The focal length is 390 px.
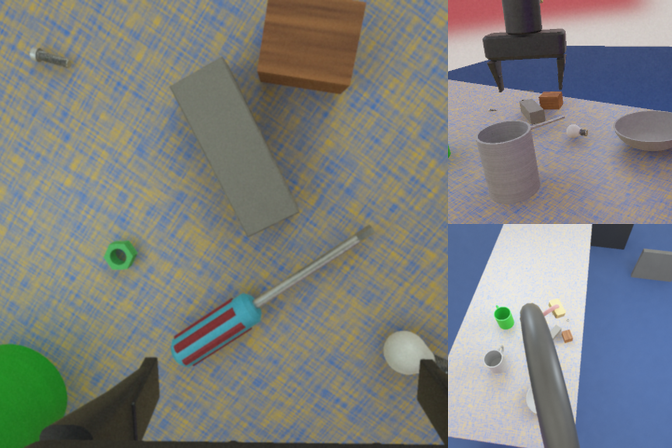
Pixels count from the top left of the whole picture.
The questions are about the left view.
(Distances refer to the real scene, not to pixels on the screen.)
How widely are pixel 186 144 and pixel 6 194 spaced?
11.9 cm

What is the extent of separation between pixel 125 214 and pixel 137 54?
0.307ft

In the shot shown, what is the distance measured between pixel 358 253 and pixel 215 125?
112 mm

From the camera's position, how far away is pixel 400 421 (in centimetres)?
24.7

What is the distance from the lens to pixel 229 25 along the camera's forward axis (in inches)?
8.57

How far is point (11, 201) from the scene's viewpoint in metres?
0.256

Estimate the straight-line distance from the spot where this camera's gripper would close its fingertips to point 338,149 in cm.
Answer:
12.9

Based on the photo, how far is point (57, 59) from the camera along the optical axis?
0.752 feet

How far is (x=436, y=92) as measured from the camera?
20.8 cm

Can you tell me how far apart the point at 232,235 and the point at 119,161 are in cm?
8.1

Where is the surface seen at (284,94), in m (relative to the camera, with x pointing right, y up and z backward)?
(0.034, 0.073, -0.220)

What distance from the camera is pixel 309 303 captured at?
24.1 centimetres

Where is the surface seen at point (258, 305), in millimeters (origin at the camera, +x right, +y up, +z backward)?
(20, -48, -231)

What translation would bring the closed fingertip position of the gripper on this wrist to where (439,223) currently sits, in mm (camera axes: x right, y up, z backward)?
(100, 62, -64)

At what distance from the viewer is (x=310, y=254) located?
235 mm

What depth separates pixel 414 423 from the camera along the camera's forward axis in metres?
0.246

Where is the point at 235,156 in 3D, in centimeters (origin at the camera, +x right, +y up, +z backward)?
(0.6, 3.5, -20.4)

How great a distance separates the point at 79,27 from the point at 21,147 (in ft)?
0.260

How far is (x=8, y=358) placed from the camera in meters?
0.260

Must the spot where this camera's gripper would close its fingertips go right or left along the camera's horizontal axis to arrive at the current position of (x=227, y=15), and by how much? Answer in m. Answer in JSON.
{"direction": "left", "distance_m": 0.023}

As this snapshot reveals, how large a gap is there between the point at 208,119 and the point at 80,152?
0.292 feet
